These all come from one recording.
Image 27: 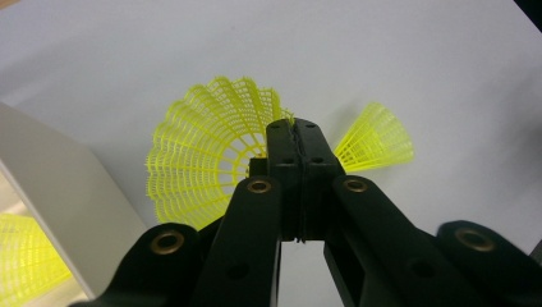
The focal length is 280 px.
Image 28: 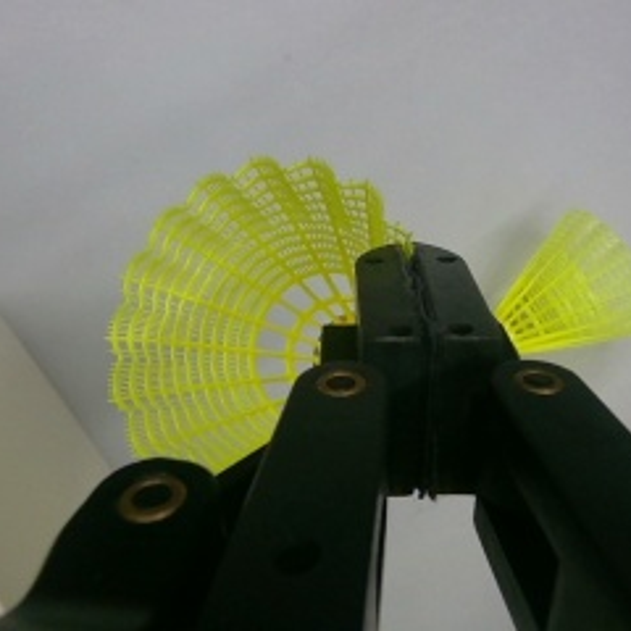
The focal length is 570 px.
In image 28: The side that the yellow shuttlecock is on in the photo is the right.
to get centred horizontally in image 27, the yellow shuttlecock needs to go left.
